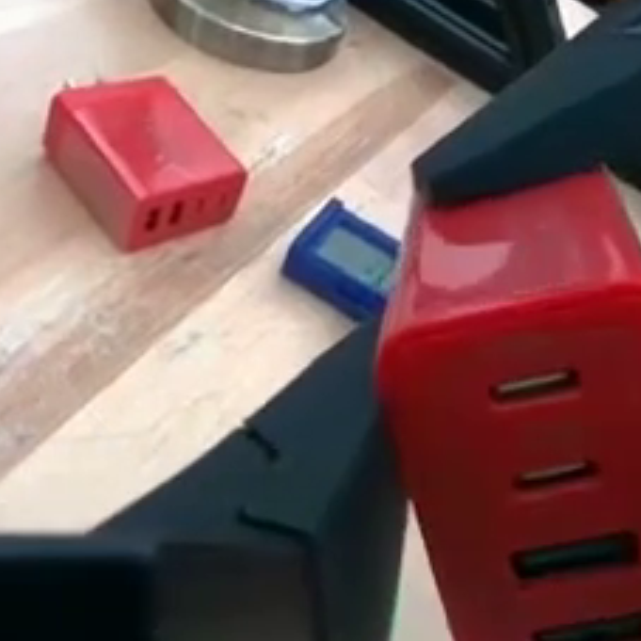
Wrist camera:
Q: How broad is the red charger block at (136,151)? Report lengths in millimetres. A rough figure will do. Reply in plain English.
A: Approximately 63 millimetres.
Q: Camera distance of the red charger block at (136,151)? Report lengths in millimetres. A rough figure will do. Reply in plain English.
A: That's 302 millimetres.
